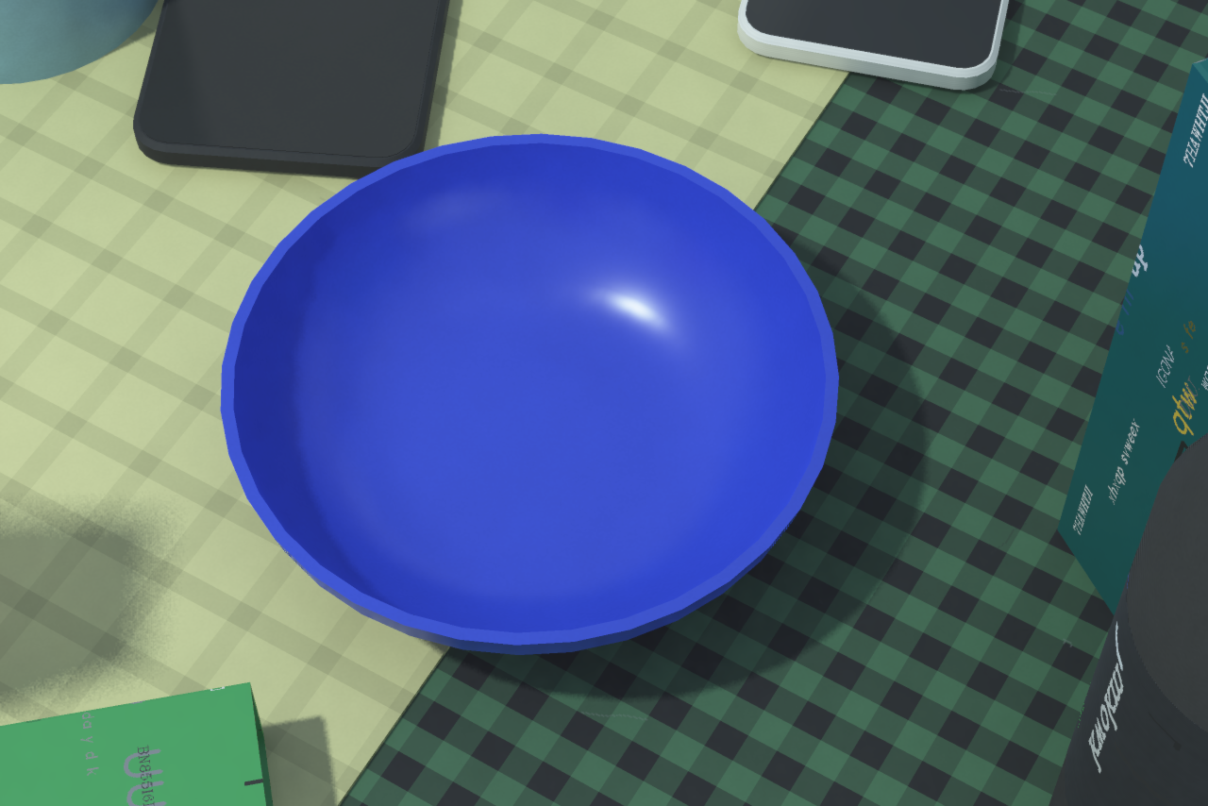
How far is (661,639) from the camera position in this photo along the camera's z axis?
577mm

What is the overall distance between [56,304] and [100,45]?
84 mm

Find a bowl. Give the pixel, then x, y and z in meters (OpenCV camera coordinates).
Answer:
(529, 393), at (-0.018, -0.002, 0.610)

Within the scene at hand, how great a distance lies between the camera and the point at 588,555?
584mm

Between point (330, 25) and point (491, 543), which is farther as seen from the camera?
point (330, 25)

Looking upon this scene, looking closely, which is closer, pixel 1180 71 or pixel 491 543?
pixel 491 543

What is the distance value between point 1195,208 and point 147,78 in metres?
0.307

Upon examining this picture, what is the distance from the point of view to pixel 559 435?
60.3 cm

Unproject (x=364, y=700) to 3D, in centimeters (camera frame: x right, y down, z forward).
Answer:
(-5.5, 6.9, 56.7)

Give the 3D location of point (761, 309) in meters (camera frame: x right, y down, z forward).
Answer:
(0.038, -0.023, 0.601)

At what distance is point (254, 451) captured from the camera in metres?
0.571

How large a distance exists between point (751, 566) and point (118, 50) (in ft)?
0.819

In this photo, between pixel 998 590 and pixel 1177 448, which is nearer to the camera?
pixel 1177 448

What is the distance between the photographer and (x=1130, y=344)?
0.520m

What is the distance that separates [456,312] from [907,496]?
0.399 feet

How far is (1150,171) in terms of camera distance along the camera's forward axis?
25.78 inches

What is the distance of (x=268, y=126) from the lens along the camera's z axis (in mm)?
652

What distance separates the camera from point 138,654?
0.574 metres
